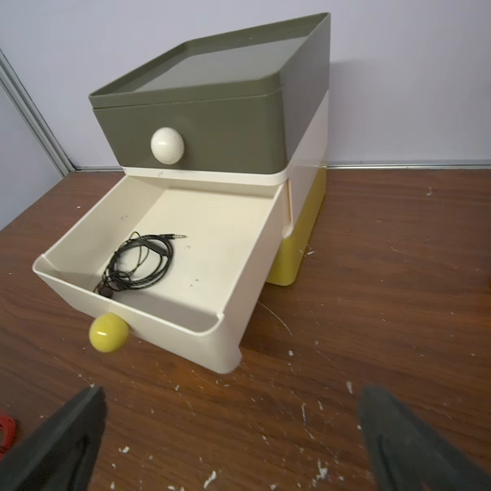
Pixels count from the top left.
The horizontal direction the white knob must move in the image to reach the yellow bottom drawer near (295, 254) is right.
The vertical direction in the image that takes the gripper toward the white knob is up.
Vertical direction in the photo, the white knob to the yellow bottom drawer near (295, 254): down.
